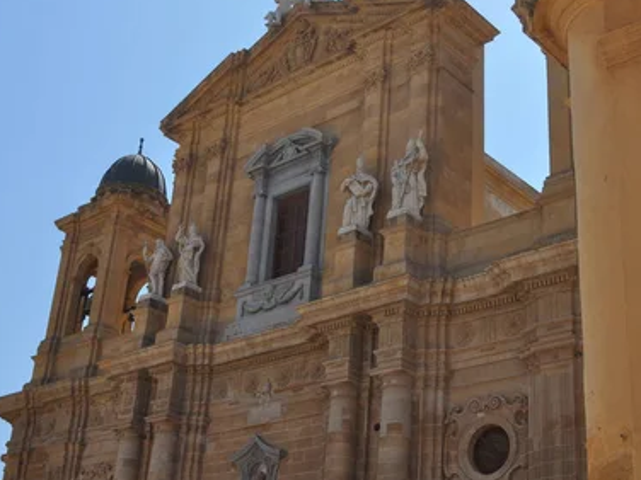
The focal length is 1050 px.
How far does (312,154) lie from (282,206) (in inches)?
49.1

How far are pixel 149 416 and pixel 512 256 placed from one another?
756 cm

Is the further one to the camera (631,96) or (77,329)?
(77,329)

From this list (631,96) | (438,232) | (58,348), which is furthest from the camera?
(58,348)

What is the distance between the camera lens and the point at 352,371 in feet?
51.5

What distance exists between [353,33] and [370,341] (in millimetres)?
6252

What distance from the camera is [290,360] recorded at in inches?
681

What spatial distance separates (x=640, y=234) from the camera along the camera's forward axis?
635cm

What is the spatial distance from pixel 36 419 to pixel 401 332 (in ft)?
34.8

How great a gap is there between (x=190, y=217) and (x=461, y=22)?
6.61 meters

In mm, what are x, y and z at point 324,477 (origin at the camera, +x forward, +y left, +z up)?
(15451, -62, -3485)

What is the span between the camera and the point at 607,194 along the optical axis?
21.8 ft

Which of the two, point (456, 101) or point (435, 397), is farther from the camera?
point (456, 101)

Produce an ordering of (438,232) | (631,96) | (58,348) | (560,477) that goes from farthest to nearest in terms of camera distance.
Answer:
1. (58,348)
2. (438,232)
3. (560,477)
4. (631,96)

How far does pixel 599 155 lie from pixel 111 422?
603 inches

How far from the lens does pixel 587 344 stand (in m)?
6.48

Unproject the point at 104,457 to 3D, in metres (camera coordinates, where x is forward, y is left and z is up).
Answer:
(20.15, 4.12, -4.15)

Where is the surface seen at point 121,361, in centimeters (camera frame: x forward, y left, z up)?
(1963, 370, -227)

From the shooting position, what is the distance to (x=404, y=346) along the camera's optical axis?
49.5 feet

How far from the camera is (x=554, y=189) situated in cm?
1476

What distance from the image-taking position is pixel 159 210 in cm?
2488

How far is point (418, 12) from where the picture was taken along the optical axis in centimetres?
1811

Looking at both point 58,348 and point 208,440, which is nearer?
point 208,440
